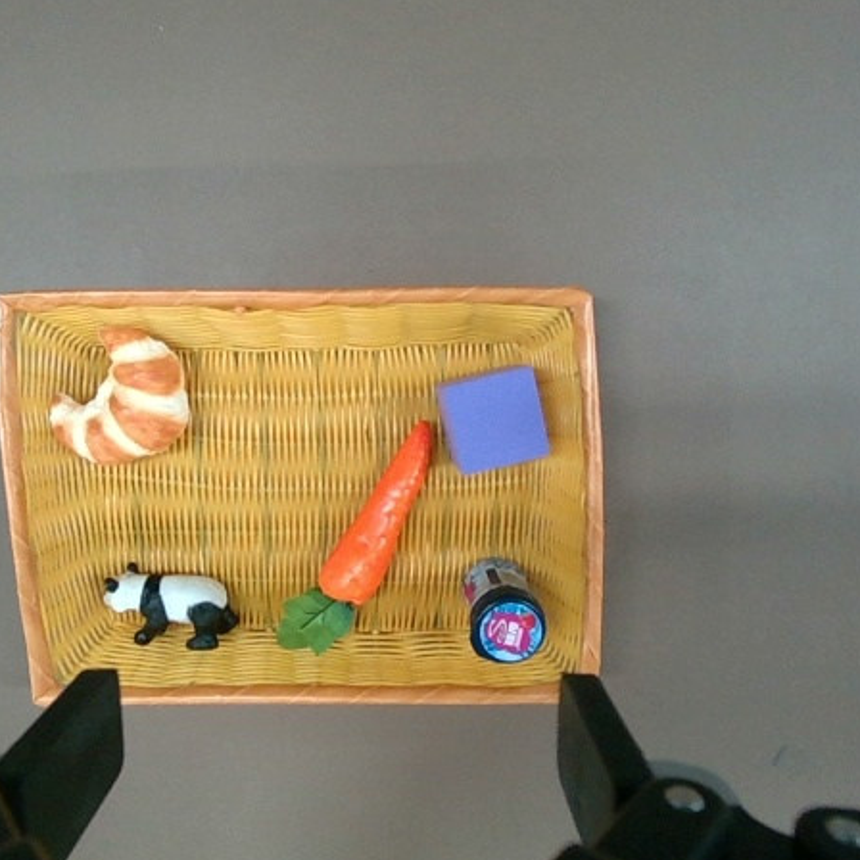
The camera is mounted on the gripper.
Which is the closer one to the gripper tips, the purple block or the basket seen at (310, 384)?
The purple block.
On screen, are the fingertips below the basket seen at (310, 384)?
Yes.
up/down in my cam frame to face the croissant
Up.
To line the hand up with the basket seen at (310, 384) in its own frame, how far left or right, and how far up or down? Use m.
Left by 0.047 meters, up by 0.066 meters.
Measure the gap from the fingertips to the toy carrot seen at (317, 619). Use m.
0.374 meters.
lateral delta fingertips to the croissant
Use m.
Left by 0.159 meters.
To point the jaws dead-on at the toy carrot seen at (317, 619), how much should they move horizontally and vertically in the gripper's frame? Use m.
Left by 0.039 meters, down by 0.100 meters.
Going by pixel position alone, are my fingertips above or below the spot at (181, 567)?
Below.
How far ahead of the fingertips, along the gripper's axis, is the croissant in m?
0.340 meters.
